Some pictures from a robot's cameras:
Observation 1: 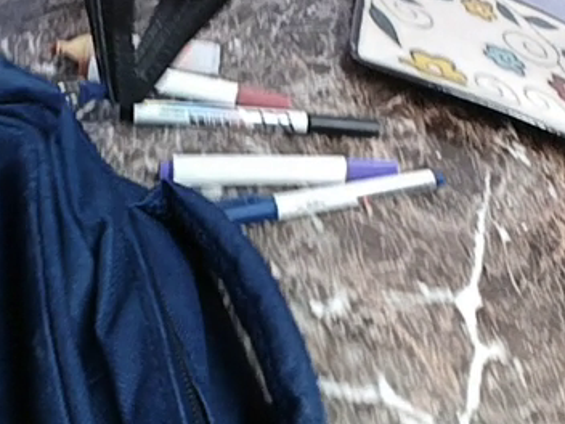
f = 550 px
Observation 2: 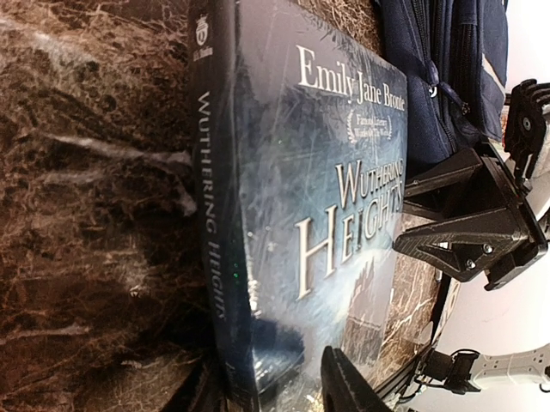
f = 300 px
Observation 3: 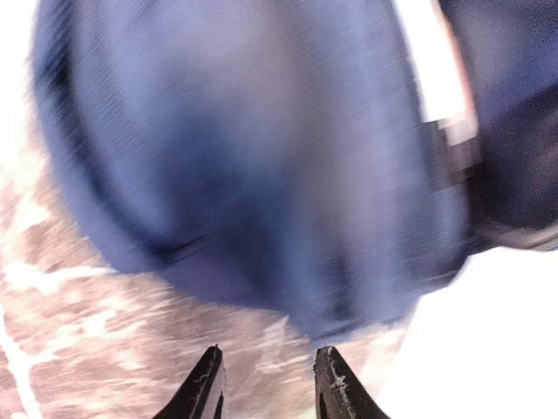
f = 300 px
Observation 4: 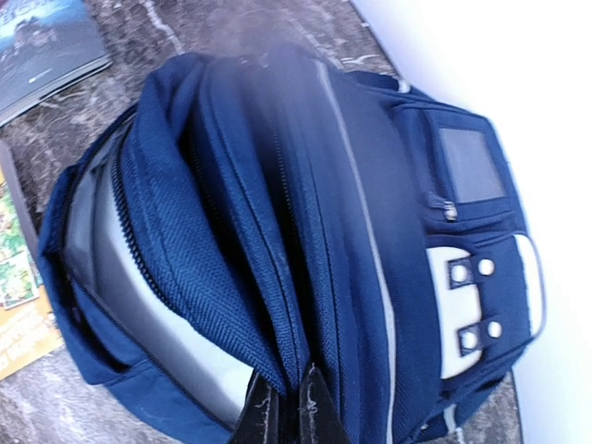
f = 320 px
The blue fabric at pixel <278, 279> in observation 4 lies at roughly 8.8cm from the camera.
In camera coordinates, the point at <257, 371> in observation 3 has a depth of 26.4cm.
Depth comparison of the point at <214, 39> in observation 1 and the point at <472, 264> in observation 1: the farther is the point at <214, 39> in observation 1.
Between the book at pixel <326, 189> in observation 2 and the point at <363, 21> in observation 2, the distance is 13.1cm.
